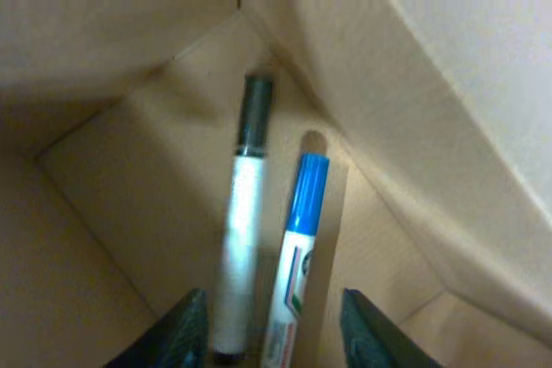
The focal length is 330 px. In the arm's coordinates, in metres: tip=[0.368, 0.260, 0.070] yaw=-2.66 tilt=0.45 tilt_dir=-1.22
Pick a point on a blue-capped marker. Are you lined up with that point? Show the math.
Blue-capped marker: at (303, 223)
Spot straight below the gripper: (267, 253)
Gap right in the picture ≈ 0.017 m
Gap up in the picture ≈ 0.017 m
Picture right, in the arm's axes = (cos(yaw), sin(yaw)) = (cos(-2.66), sin(-2.66)) = (-0.886, -0.463)
Picture up, in the arm's axes = (-sin(yaw), cos(yaw)) = (0.463, -0.886)
Move = gap right * picture right + gap up * picture up = 0.017 * (-0.886, -0.463) + 0.017 * (0.463, -0.886) = (-0.007, -0.023) m
New position = tip + move = (0.368, 0.260) + (-0.007, -0.023) = (0.361, 0.237) m
Length of the move = sqrt((-0.007)^2 + (-0.023)^2) = 0.024 m
Lined up (within 0.02 m)? 0.024 >= 0.02, so no
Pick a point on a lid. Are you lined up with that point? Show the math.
Lid: at (314, 165)
Spot straight below the gripper: (267, 253)
Gap right in the picture ≈ 0.022 m
Gap up in the picture ≈ 0.045 m
Picture right, in the arm's axes = (cos(yaw), sin(yaw)) = (cos(-2.66), sin(-2.66)) = (-0.886, -0.463)
Picture up, in the arm's axes = (-sin(yaw), cos(yaw)) = (0.463, -0.886)
Move = gap right * picture right + gap up * picture up = 0.022 * (-0.886, -0.463) + 0.045 * (0.463, -0.886) = (0.001, -0.050) m
New position = tip + move = (0.368, 0.260) + (0.001, -0.050) = (0.369, 0.210) m
Length of the move = sqrt(0.001^2 + (-0.050)^2) = 0.050 m
Lined up (within 0.02 m)? 0.050 >= 0.02, so no
